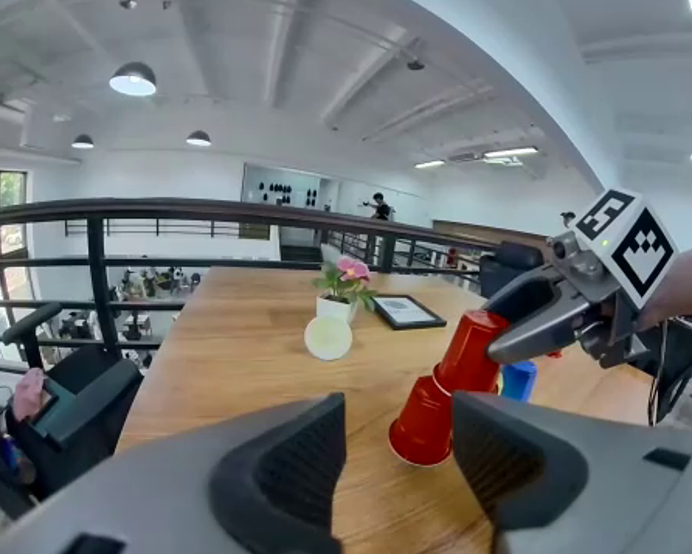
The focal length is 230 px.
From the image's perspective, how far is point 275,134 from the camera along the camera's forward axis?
4.942 meters

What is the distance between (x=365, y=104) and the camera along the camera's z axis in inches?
159.78

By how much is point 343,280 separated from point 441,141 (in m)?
5.708

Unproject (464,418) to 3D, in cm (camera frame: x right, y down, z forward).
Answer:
(4.3, 5.5, 7.3)

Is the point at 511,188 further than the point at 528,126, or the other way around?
the point at 511,188

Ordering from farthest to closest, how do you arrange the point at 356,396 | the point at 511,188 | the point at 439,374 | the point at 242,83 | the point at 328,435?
the point at 511,188, the point at 242,83, the point at 356,396, the point at 439,374, the point at 328,435

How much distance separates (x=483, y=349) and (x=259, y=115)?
6.101 m

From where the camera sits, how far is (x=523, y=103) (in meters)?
1.180

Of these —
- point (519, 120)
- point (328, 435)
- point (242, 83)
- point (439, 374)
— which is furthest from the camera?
point (242, 83)

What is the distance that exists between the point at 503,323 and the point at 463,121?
494.4 centimetres

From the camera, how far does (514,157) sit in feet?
11.565

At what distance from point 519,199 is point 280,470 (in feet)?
18.588

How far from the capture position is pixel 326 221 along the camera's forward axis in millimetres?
968

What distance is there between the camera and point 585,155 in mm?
1472

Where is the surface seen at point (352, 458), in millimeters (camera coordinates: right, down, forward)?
(0, 182, 201)

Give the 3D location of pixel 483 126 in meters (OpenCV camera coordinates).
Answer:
(2.446, -2.886, 3.453)

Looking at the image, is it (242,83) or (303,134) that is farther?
(303,134)

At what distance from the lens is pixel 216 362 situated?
1.070 feet

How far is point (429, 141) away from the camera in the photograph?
480.7 centimetres

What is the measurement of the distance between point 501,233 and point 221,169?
6.442 m

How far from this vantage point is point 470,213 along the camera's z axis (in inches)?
193.95

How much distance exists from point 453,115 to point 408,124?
98.5cm

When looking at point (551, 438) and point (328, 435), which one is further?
point (328, 435)
